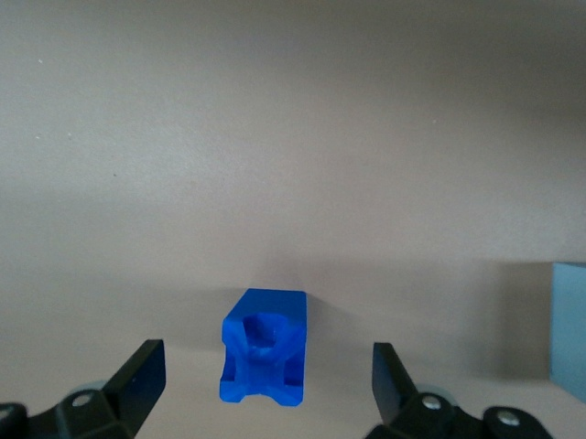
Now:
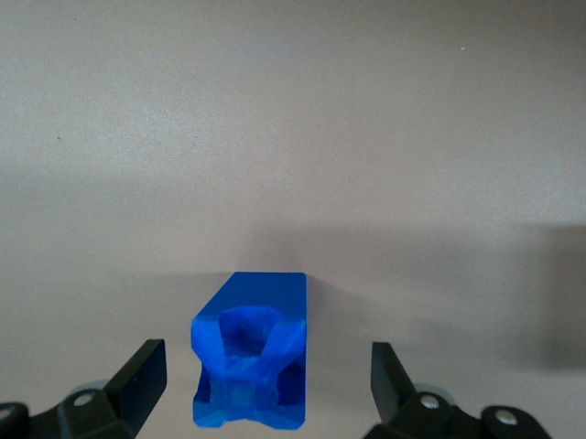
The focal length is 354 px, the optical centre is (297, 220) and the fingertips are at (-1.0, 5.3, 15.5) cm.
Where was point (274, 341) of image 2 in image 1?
[283, 337]
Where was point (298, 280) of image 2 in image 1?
[301, 297]
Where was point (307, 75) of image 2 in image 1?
[312, 135]
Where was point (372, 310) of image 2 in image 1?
[358, 324]
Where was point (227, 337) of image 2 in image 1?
[248, 333]
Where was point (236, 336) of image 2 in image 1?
[254, 334]
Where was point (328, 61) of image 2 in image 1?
[329, 125]
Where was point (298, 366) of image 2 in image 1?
[298, 359]
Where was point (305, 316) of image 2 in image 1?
[306, 324]
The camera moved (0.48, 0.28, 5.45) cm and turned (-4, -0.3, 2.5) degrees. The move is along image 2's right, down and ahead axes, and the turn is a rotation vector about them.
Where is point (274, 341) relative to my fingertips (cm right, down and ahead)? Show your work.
Match in image 1: (283, 337)
Lens distortion: small
Corrected for the turn = (283, 337) rotated by (4, 0.3, -2.5) degrees = (290, 311)
Shift in y = 311 − 341 = -30 px
Pixels from centre = 311 − 220 = 91 px
Depth = (focal length × move down − pixels from centre × move ahead) / shift = (354 × 0.28 − 91 × 5.45) / (-30) = (99.12 − 495.95) / (-30) = -396.83 / (-30) = 13.2 cm
Right of the camera = (x − centre x) × depth / focal length = (274 − 297) × 13.2 / 354 = -0.9 cm
Down from the camera = (y − centre y) × depth / focal length = (341 − 220) × 13.2 / 354 = 4.5 cm
From the fingertips = (right, down, depth) − fingertips = (-0.9, 4.5, 13.2) − (-1.0, 5.3, 15.5) = (0.1, -0.8, -2.3) cm
Between the fingers? maybe
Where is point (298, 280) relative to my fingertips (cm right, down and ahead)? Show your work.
Match in image 1: (301, 297)
Lens distortion: small, but the point shifts too little to triangulate reliably
Depth by eye ≈ 19.8 cm
Right of the camera = (x − centre x) × depth / focal length = (298 − 297) × 19.8 / 354 = 0.1 cm
Down from the camera = (y − centre y) × depth / focal length = (280 − 220) × 19.8 / 354 = 3.4 cm
From the fingertips = (right, down, depth) − fingertips = (0.1, 3.4, 19.8) − (-1.0, 5.3, 15.5) = (1.1, -1.9, 4.3) cm
Between the fingers? no
